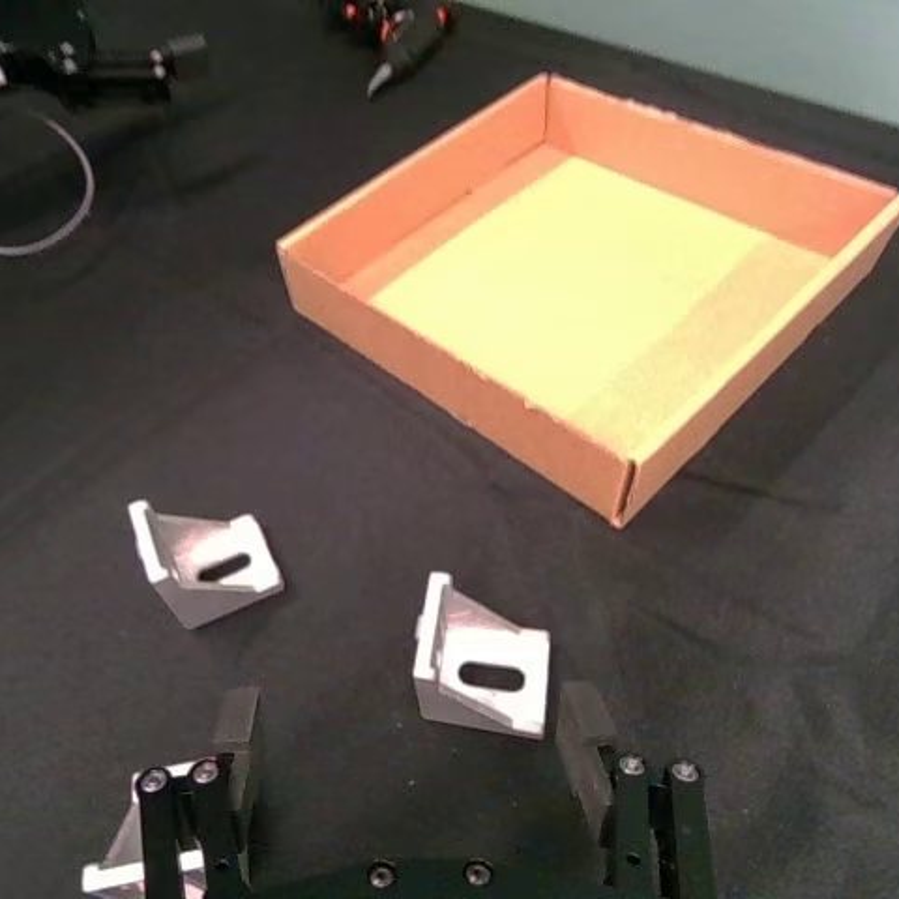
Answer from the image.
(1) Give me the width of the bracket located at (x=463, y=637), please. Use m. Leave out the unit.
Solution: 0.037
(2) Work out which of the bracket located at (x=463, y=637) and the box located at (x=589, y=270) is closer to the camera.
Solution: bracket
